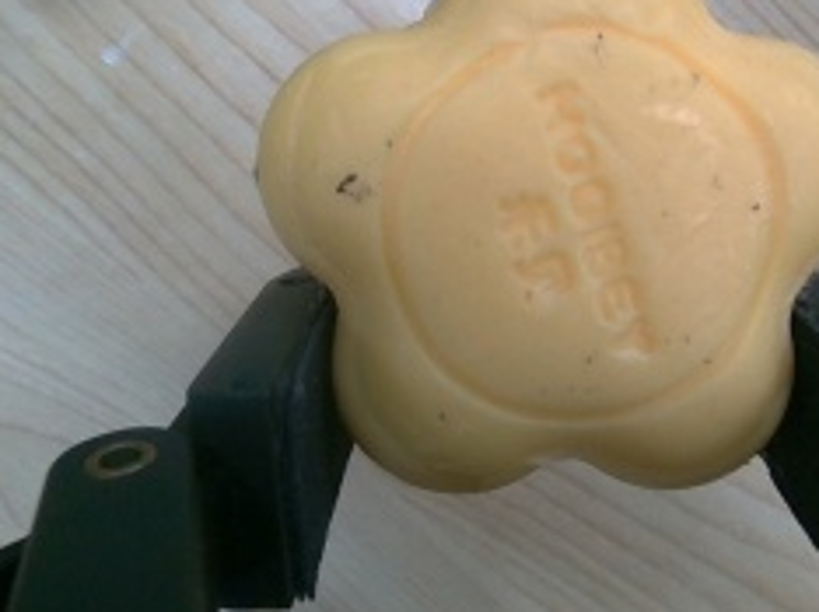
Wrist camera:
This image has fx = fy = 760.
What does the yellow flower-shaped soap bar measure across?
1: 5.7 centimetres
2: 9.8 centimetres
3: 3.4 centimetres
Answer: 1
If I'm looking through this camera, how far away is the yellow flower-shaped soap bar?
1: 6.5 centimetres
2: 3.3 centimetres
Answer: 1
